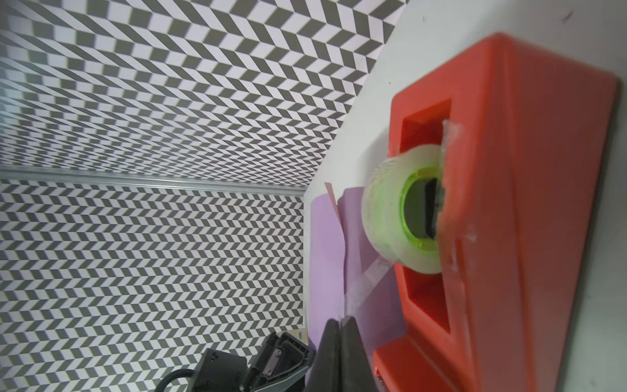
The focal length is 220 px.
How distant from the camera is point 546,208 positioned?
73 mm

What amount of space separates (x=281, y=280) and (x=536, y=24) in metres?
0.855

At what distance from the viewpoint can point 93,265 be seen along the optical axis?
659 mm

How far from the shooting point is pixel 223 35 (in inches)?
11.43

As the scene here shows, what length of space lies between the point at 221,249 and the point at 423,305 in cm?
79.2

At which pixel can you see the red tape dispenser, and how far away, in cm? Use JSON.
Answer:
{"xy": [508, 203], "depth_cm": 7.1}

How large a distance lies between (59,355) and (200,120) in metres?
0.749

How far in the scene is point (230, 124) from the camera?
47.5 centimetres

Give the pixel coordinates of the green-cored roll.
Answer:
(400, 210)

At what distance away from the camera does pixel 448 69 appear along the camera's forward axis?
77 mm

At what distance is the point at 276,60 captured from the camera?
325 millimetres

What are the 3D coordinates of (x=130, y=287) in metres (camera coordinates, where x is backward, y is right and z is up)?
(-0.680, -0.583, -0.267)

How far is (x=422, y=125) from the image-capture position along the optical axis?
100mm

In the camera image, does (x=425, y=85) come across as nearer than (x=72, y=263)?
Yes

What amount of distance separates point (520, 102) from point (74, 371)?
1045 mm

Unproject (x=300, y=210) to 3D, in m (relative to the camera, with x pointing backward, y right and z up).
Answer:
(-0.883, -0.071, -0.056)

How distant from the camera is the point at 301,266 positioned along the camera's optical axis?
2.833 feet

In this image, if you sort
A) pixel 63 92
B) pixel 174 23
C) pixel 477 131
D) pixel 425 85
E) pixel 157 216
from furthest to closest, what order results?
pixel 157 216 → pixel 63 92 → pixel 174 23 → pixel 425 85 → pixel 477 131

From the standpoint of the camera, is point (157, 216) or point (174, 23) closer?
point (174, 23)

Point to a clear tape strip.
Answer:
(370, 274)
